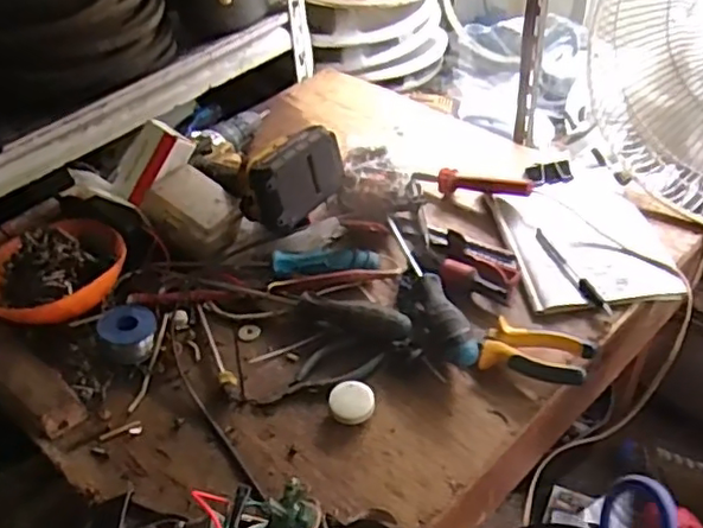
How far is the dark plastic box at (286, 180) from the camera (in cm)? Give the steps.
Opposite edges: (246, 215), (339, 149)
Physical size across the line of sight: about 12.6 cm
Apparent size = sqrt((339 - 246)^2 + (215 - 149)^2) = 114 px
Focal length: about 700 px
Depth = focal length * physical size / apparent size = 700 * 12.6 / 114 = 77.4 cm
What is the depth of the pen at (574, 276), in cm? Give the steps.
Opposite edges: (535, 230), (610, 315)
Physical size across the line of sight: about 11.5 cm
Apparent size = sqrt((610 - 535)^2 + (315 - 230)^2) = 113 px
Depth = focal length * physical size / apparent size = 700 * 11.5 / 113 = 71.2 cm
